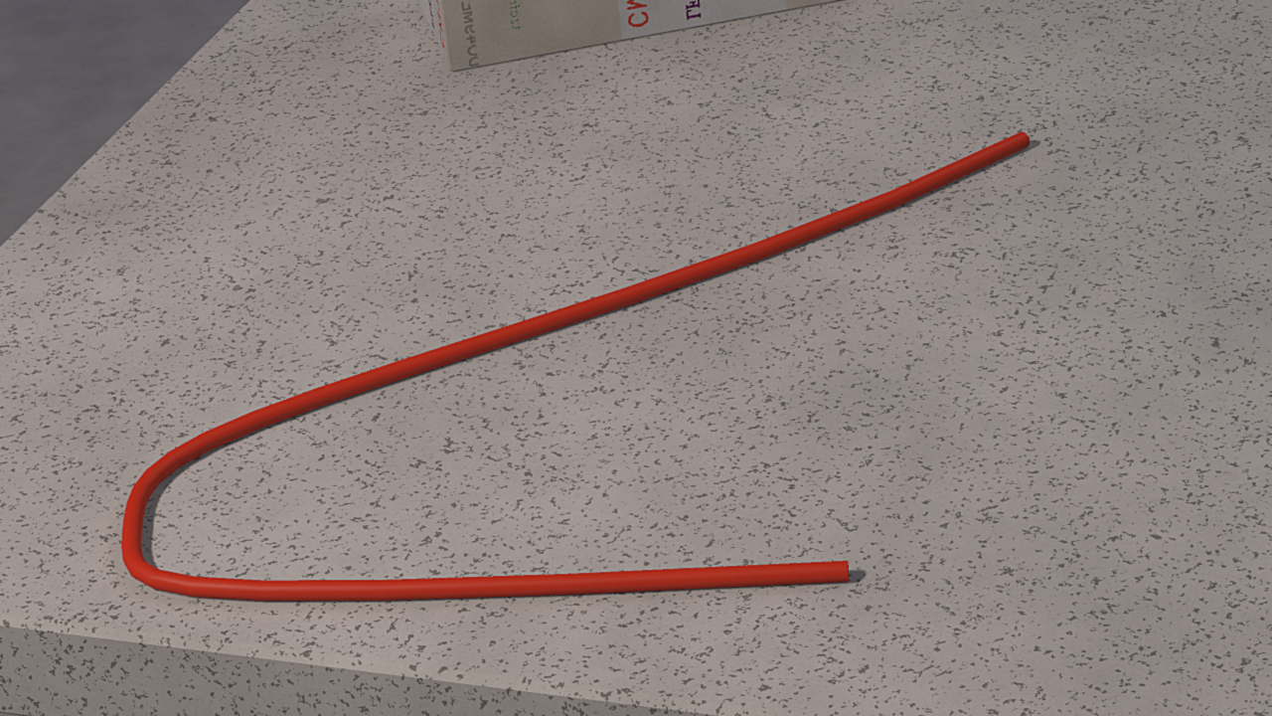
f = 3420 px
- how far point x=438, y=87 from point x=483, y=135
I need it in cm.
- 4.0 cm.
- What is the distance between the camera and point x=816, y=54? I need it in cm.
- 105.1 cm.
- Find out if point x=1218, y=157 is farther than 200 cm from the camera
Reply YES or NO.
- NO.
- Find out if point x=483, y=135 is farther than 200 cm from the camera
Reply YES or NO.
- NO.
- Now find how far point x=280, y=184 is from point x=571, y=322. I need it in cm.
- 13.4 cm.
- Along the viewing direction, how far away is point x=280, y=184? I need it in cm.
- 100.6 cm.
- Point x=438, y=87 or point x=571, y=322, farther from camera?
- Point x=438, y=87.
